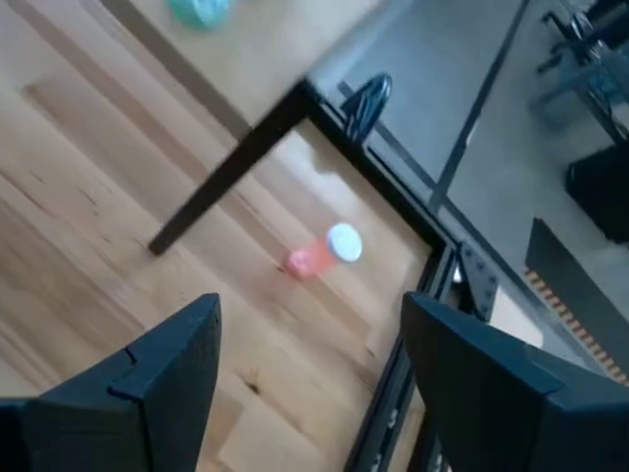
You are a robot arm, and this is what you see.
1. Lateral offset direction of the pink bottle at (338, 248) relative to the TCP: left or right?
Looks like right.
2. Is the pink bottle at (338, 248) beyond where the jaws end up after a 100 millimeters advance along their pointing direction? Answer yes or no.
yes
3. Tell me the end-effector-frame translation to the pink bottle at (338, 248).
The gripper should go 30 millimeters right, 53 millimeters down and 173 millimeters forward.
